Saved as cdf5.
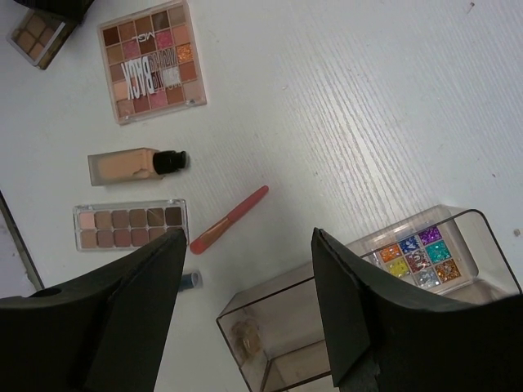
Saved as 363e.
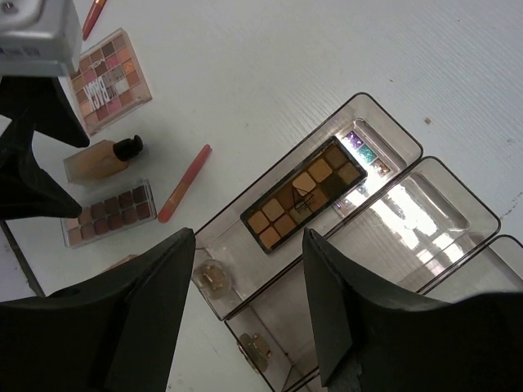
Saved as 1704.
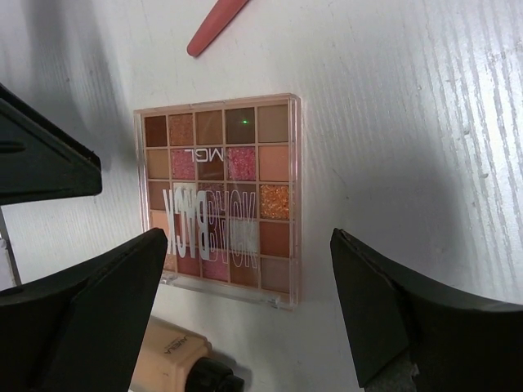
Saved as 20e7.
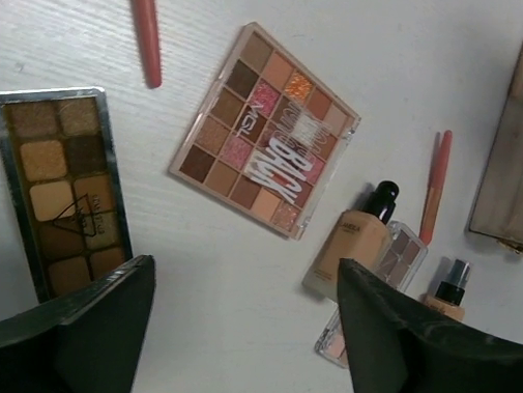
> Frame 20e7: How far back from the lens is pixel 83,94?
Around 20.6 centimeters
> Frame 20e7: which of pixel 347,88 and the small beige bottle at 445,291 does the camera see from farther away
The small beige bottle at 445,291
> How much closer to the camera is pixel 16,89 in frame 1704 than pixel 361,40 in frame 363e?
8.3 centimeters
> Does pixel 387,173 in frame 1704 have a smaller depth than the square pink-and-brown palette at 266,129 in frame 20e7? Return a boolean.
True
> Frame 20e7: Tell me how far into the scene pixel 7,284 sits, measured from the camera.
Around 20.5 centimeters
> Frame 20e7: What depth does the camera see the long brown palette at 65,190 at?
Around 20.7 centimeters
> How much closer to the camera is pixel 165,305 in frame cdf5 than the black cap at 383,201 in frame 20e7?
18.7 centimeters
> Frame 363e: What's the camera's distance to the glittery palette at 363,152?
Around 32.3 centimeters
